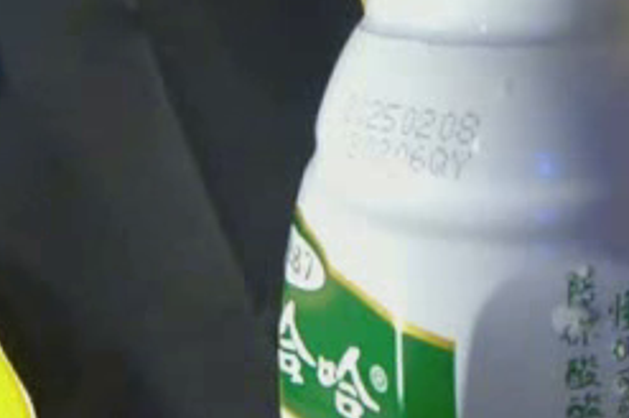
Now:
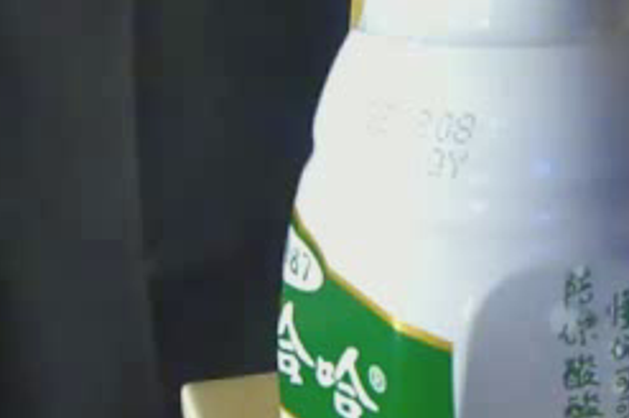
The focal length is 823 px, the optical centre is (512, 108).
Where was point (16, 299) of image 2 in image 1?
[161, 384]
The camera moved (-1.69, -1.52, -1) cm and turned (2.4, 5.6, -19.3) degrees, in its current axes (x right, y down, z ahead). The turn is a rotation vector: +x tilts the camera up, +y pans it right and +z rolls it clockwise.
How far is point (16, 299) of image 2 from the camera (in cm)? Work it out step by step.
Match in image 1: (161, 384)
Lens distortion: too large to triangulate
Estimated depth ≈ 63.0 cm
